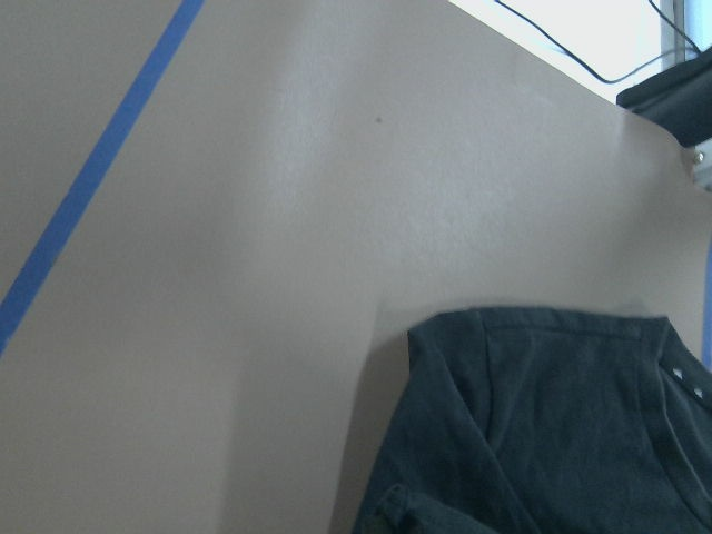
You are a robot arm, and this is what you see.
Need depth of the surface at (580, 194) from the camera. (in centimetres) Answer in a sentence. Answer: Measured from the camera, the surface at (580, 194) is 35.8 cm away.
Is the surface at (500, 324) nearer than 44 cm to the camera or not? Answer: yes
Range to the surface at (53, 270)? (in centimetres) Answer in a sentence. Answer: The camera sees the surface at (53, 270) at a depth of 22.6 cm.
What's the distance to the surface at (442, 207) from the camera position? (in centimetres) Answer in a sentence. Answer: The z-distance from the camera to the surface at (442, 207) is 31.3 cm.
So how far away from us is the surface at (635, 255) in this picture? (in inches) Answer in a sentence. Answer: Relative to the camera, the surface at (635, 255) sits at a depth of 14.3 in.
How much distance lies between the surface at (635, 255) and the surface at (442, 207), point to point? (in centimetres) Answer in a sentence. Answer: A string stretched from the surface at (635, 255) to the surface at (442, 207) would measure 15.6 cm.
